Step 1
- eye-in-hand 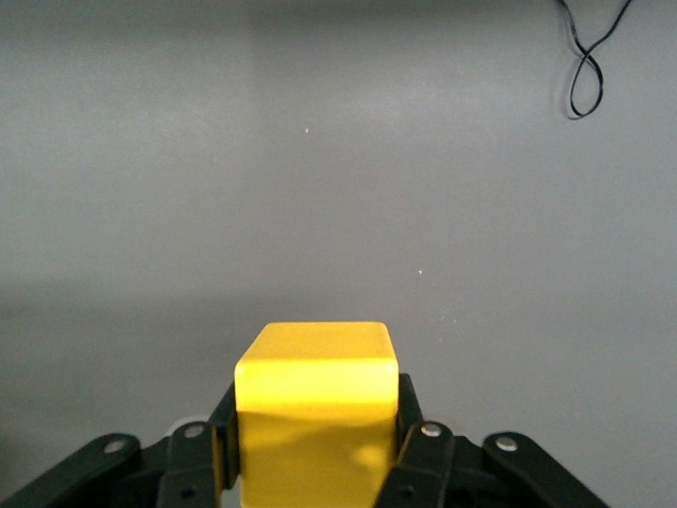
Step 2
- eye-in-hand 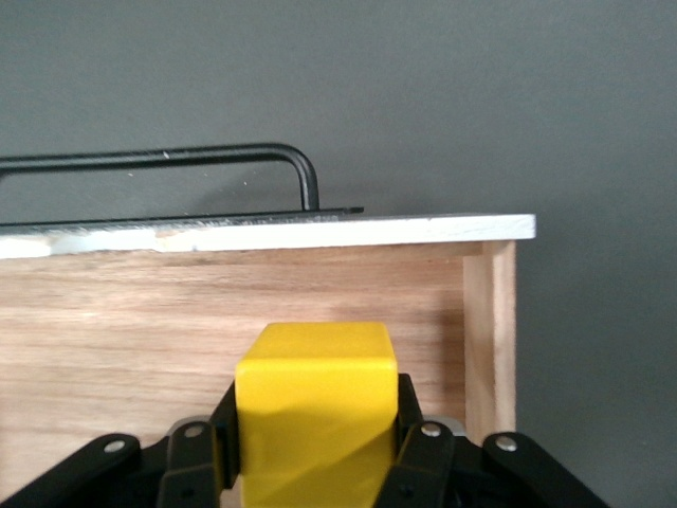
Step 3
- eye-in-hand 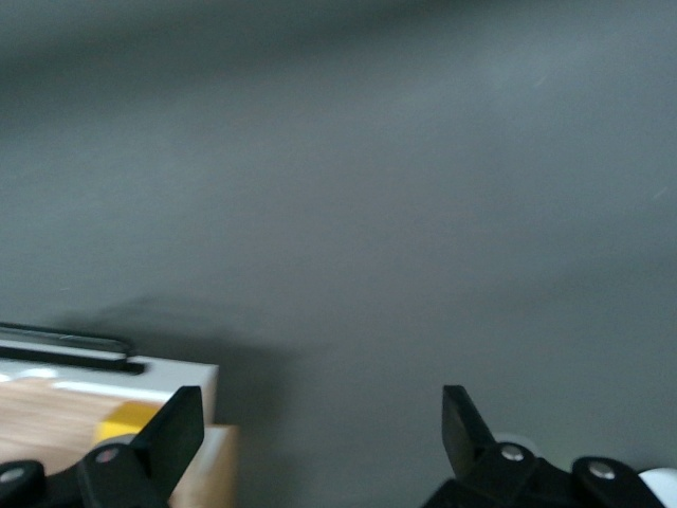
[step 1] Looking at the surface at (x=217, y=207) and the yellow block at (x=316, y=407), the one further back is the surface at (x=217, y=207).
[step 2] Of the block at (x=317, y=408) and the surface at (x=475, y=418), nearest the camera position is the block at (x=317, y=408).
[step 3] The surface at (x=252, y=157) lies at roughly 0.543 metres from the camera.
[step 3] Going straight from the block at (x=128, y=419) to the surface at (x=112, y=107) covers 0.386 metres.
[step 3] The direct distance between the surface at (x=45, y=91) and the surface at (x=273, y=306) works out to 0.406 metres.
